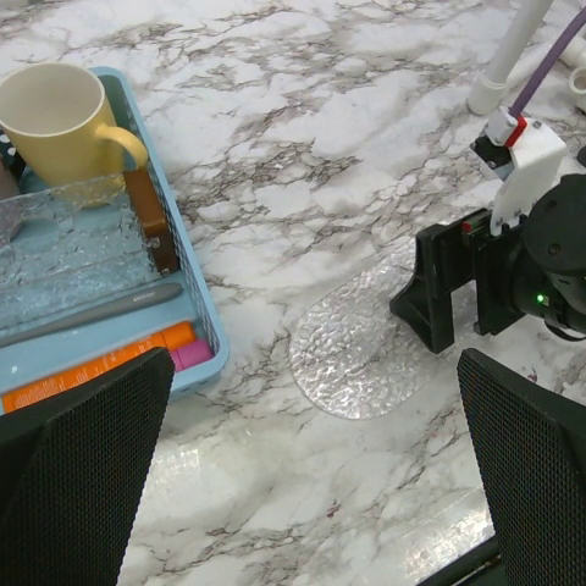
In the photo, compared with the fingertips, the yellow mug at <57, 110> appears higher.
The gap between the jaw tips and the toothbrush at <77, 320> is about 327 mm.
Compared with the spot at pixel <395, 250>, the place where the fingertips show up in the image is lower.
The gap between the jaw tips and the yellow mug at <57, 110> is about 368 mm.
